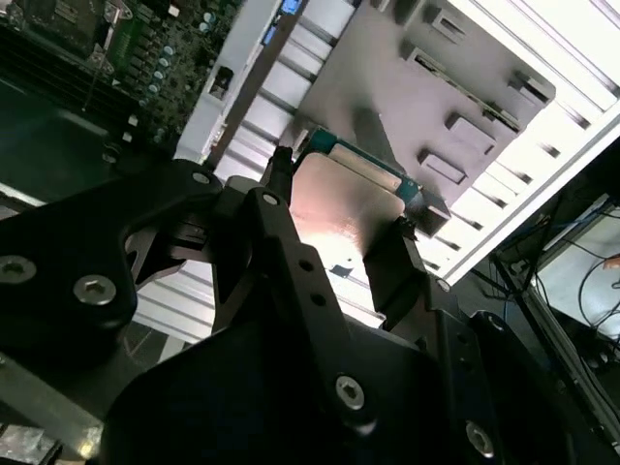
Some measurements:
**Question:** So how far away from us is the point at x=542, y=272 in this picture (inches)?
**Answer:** about 57.1 in

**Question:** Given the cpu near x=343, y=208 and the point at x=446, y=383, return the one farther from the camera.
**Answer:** the cpu near x=343, y=208

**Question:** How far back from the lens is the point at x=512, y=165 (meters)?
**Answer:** about 0.441 m

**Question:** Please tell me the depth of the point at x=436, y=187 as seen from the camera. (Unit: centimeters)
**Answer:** about 45.0 cm

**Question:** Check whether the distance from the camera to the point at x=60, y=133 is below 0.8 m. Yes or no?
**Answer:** yes

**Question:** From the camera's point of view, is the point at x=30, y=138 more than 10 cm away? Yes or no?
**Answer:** yes

